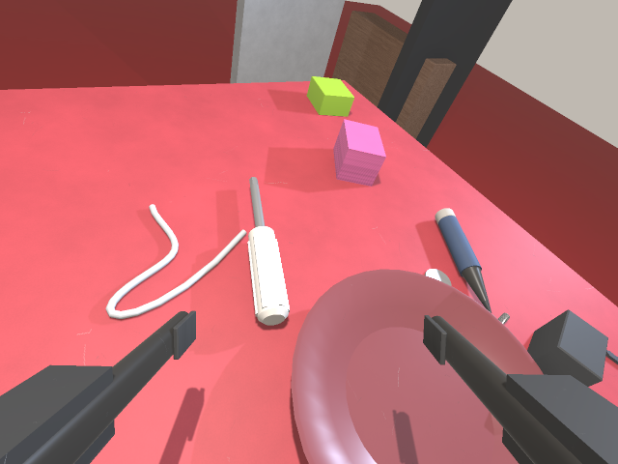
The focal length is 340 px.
[request] Measure how far the block at column 329, row 97 sits above or below the gripper's centerline in the wrist view. I need it in millimeters. Use signs: + is down.
[reply] -189
[request] Measure how far the block at column 570, row 349 sits above or below the gripper's centerline in the wrist view. I need it in millimeters. Positive means down.
[reply] 47
[request] Measure how far the marker sits above or below the gripper's centerline in the wrist view. I need it in millimeters. Positive means down.
[reply] -7
[request] Measure how far the block at column 358, row 153 sits above or below the gripper's centerline in the wrist view. I need it in millimeters. Count down as positive.
[reply] -103
[request] Measure how far the plate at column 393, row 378 sits above or below the gripper's centerline in the wrist view. I need it in millimeters. Positive means down.
[reply] 61
[request] Measure how far the screwdriver sits above or below the gripper's centerline in the wrist view. I need it in millimeters. Positive means down.
[reply] -9
[request] how much up/down does the arm need to go, in the gripper frame, to face the point at column 462, row 222 straight on
I need it in millimeters. Count down as positive.
[reply] -32
